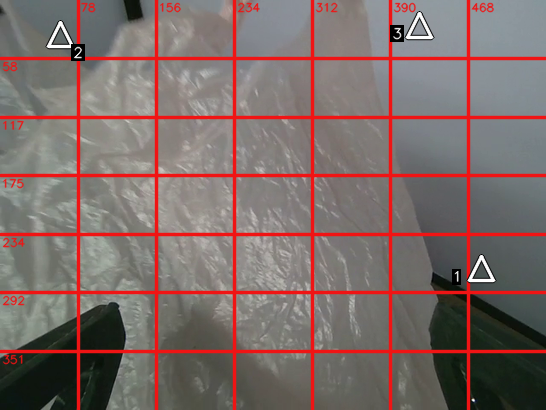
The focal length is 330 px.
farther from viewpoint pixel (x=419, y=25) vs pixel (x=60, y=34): Pixel (x=60, y=34).
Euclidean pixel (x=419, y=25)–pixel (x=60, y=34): 0.75 m.
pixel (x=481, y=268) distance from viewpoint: 0.60 m.
